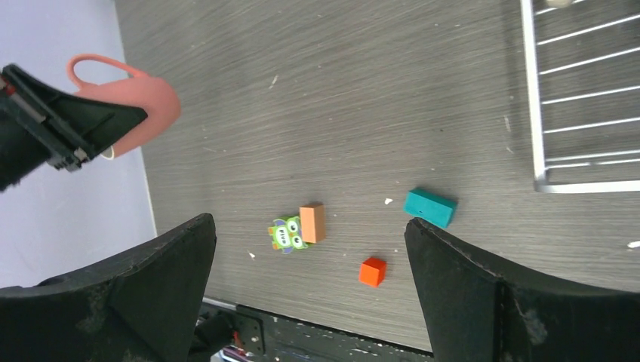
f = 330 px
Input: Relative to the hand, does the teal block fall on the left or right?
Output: Right
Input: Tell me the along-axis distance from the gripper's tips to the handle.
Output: 0.241 meters
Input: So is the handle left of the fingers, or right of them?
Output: Left
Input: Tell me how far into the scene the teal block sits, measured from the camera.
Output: 0.350 meters
